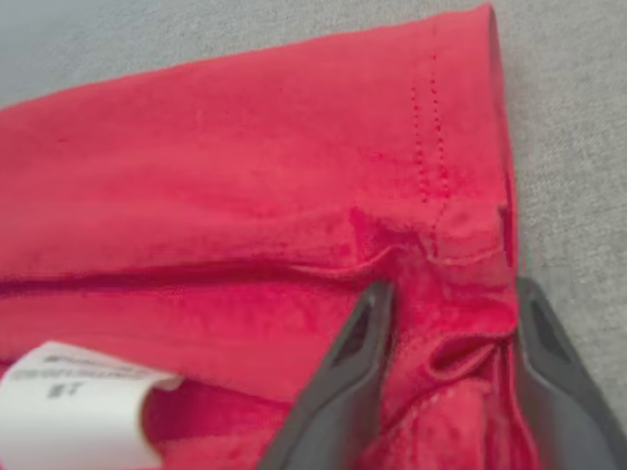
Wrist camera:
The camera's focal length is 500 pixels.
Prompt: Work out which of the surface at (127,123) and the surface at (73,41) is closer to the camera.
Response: surface at (127,123)

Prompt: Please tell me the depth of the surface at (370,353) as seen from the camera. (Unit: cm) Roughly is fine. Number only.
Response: 9

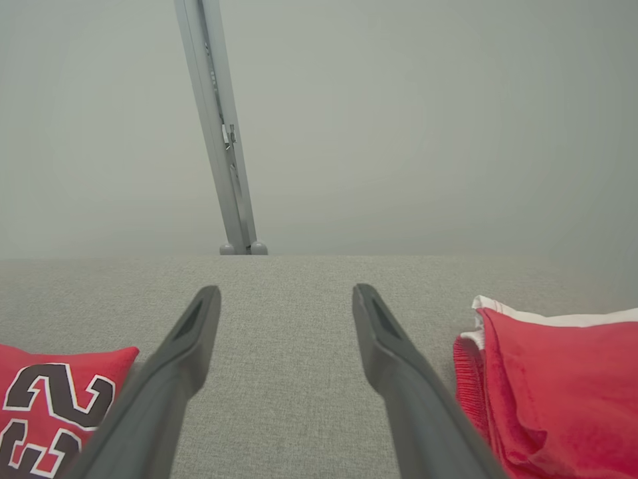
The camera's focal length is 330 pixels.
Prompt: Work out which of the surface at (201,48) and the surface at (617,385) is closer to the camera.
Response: surface at (617,385)

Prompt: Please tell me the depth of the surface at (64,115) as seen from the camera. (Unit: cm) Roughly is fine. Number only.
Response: 68

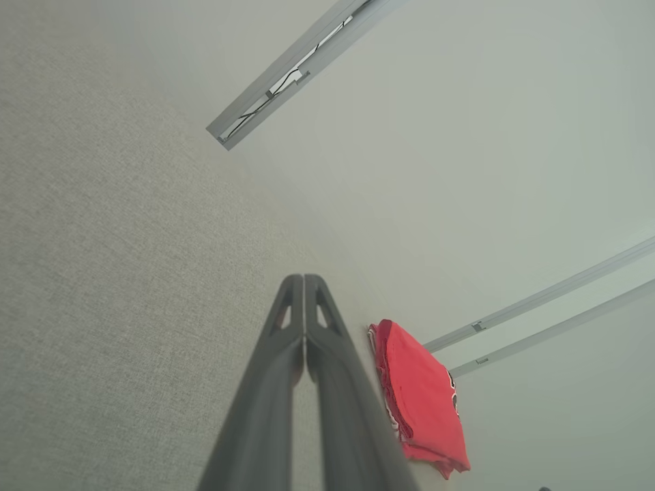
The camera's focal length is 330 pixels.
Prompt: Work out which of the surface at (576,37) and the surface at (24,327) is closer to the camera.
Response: surface at (24,327)

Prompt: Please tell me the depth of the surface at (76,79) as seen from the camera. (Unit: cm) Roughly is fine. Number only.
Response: 27

